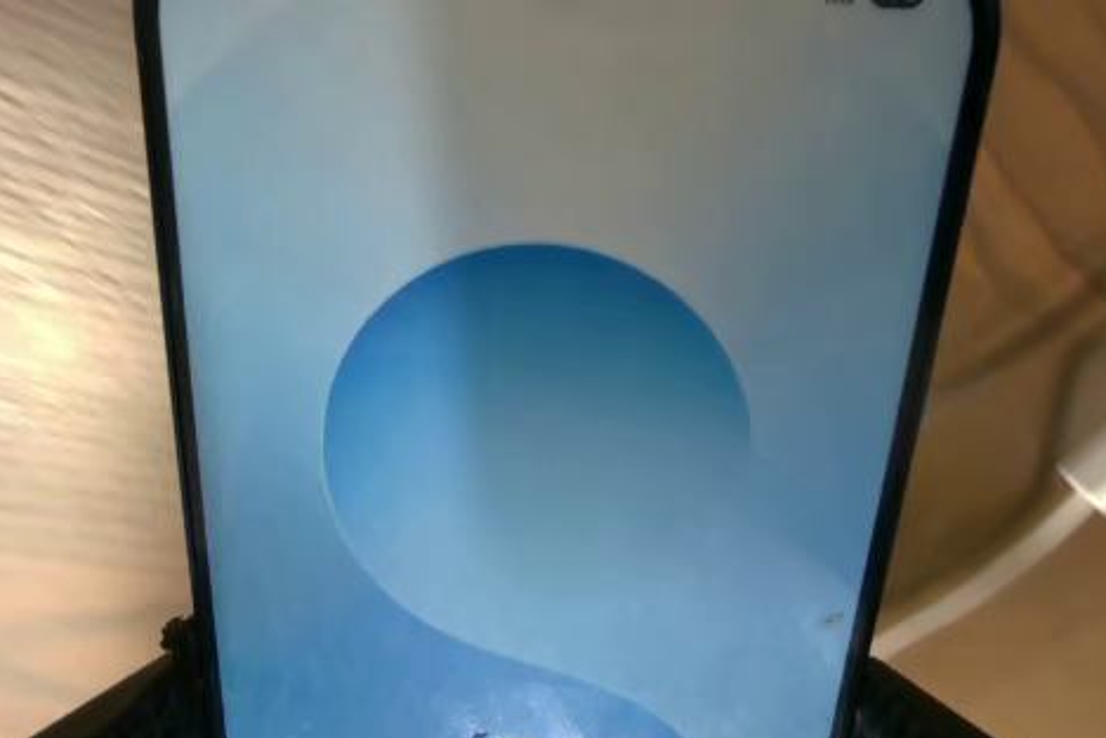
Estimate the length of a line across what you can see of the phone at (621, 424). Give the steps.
Real size ≈ 7.5 cm
Edge pixels: (178, 424), (916, 424)
Apparent size = 916 - 178 = 738 px
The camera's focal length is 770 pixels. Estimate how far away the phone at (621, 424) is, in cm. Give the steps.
Depth = focal length · real size / apparent size = 770 · 7.5 / 738 = 7.8 cm
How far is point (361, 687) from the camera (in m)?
0.087
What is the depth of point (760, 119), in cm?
6.7
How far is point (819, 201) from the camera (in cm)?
6.9
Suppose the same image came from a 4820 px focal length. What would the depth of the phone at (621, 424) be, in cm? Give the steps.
Depth = focal length · real size / apparent size = 4820 · 7.5 / 738 = 49.0 cm
